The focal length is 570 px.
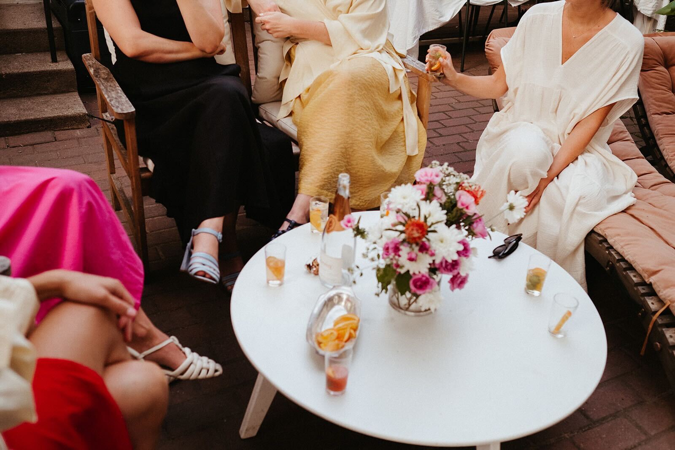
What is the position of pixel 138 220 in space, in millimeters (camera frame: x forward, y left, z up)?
(2127, 745, 17)

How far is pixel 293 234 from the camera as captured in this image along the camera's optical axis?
1.82 meters

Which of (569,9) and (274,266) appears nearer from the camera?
(274,266)

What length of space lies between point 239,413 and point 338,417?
0.66 meters

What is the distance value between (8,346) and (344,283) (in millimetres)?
970

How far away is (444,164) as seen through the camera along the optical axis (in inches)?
54.1

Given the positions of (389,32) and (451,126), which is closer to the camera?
(389,32)

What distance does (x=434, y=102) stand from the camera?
4277mm

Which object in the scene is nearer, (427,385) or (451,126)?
(427,385)

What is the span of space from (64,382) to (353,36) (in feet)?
6.23

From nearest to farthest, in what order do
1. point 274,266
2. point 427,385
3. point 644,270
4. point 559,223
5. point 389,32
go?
1. point 427,385
2. point 274,266
3. point 644,270
4. point 559,223
5. point 389,32

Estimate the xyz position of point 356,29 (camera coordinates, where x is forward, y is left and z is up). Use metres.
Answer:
(2.47, -0.08, 0.85)

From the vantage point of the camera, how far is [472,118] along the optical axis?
4027 millimetres

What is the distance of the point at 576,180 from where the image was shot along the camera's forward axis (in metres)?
2.22

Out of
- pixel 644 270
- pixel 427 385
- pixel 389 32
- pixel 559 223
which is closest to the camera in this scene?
pixel 427 385

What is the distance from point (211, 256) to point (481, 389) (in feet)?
3.36

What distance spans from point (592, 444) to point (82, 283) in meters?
1.49

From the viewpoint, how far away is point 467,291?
1610 mm

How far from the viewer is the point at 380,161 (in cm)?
247

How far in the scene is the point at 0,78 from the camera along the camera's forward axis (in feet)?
11.7

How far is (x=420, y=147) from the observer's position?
265 centimetres

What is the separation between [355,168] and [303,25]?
65 centimetres

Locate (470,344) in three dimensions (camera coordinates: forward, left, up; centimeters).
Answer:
(141, -33, -30)
